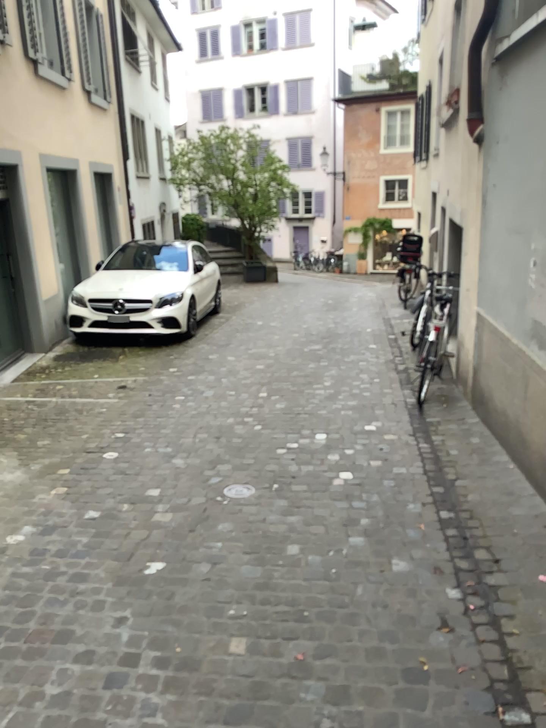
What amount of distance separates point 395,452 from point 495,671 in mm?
2072

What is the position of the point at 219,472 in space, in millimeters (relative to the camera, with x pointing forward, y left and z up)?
(3871, 345, -757)

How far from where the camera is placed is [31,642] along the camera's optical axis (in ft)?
7.48

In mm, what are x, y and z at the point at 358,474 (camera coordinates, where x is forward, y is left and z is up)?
(3766, -549, -755)

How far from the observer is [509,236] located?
13.1 ft

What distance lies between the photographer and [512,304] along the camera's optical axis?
3.96 m

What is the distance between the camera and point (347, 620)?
2381mm

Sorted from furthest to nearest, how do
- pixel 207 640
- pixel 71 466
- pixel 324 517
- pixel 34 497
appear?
pixel 71 466 → pixel 34 497 → pixel 324 517 → pixel 207 640

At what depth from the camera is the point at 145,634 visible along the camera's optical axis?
2.32 m

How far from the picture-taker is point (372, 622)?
2.36 meters

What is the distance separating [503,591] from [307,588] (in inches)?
32.8

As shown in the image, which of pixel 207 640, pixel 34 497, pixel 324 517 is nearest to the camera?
pixel 207 640

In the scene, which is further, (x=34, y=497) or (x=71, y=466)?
(x=71, y=466)

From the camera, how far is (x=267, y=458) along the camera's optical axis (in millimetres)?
4098

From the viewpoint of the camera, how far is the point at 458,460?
389cm

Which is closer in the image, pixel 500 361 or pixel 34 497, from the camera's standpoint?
pixel 34 497

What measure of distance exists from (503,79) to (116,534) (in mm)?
3691

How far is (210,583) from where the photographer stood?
2.65 m

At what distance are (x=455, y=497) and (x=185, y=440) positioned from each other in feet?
6.67

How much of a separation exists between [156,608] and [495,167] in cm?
358

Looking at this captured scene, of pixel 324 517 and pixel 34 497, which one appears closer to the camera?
pixel 324 517

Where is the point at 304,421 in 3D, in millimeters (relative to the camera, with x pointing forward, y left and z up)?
(4852, -266, -531)

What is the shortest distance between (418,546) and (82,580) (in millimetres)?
1595
